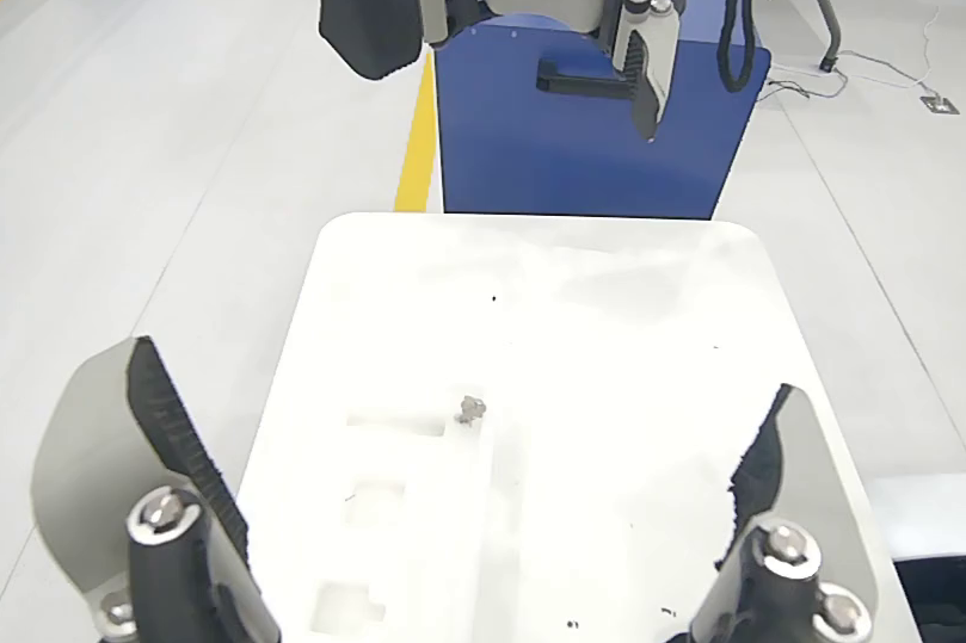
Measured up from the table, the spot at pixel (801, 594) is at 42 cm.
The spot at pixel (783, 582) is 42 cm above the table.
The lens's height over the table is 50 cm.
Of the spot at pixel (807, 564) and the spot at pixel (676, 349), the spot at pixel (807, 564) is higher.
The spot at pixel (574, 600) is 0 cm above the table.
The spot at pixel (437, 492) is 3 cm above the table.
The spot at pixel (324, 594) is 3 cm above the table.
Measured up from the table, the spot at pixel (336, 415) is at 3 cm.
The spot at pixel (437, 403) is 3 cm above the table.
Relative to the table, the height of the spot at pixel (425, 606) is 4 cm.
